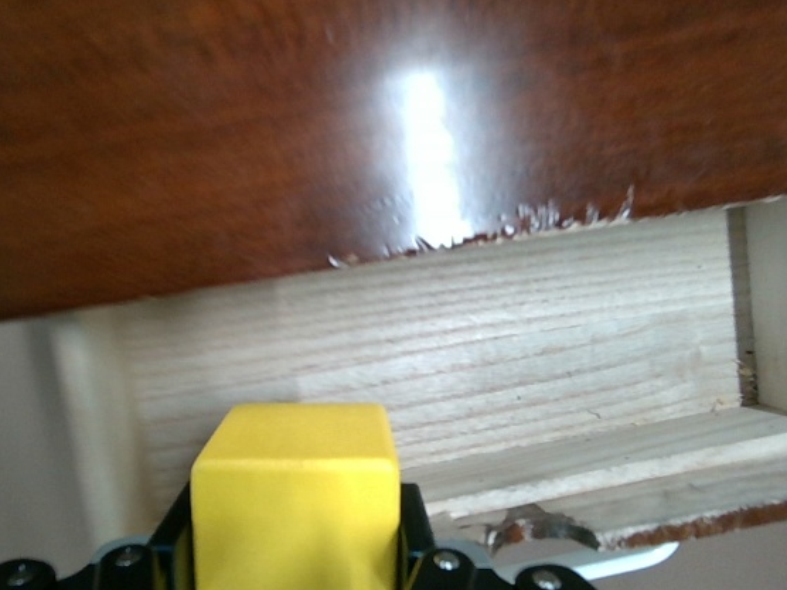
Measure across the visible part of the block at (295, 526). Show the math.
True size ≈ 5.0 cm
Edge pixels: (193, 526), (398, 526)
Size in the image = 398 - 193 = 205 px
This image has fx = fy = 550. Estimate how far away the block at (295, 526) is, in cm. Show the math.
Depth = focal length × true size / size in the image = 550 × 5.0 / 205 = 13.4 cm
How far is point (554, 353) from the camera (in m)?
0.269
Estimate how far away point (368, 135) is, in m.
0.165
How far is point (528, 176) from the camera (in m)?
0.170
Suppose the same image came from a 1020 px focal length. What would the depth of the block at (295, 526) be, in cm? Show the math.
Depth = focal length × true size / size in the image = 1020 × 5.0 / 205 = 24.9 cm
